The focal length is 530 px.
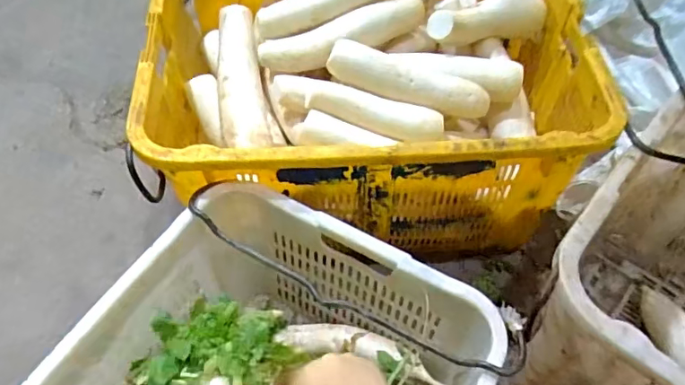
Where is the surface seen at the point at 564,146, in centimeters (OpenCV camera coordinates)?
(27.6, -5.7, 66.9)

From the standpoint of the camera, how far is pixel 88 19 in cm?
134.6

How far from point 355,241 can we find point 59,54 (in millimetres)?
1008

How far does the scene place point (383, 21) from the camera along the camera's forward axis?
0.859 m

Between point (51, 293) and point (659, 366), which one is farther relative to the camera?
point (51, 293)

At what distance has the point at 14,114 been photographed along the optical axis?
116.6 centimetres

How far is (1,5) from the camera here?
138.0 cm

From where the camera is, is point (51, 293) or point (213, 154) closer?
point (213, 154)

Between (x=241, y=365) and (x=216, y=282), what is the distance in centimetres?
44.2

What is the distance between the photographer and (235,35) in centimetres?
87.8

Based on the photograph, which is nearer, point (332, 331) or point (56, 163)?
point (332, 331)

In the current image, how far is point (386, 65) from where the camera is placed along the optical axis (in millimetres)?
773

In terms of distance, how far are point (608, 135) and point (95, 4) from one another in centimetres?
126.4

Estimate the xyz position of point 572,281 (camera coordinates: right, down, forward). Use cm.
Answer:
(24.5, 9.5, 57.0)

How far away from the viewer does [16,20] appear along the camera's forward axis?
4.426 feet

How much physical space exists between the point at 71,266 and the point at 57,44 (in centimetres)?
64.2

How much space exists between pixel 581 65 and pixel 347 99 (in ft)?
1.126

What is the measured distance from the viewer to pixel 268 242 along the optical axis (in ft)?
2.511

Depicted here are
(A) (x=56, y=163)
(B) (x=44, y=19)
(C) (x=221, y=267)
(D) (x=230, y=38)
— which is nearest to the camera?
(C) (x=221, y=267)

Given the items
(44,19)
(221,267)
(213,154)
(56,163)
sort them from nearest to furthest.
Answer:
(213,154) → (221,267) → (56,163) → (44,19)

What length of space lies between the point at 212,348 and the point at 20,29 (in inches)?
50.85

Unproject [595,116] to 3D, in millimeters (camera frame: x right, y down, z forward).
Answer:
(345, -104, 735)

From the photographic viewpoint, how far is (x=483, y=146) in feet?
2.225
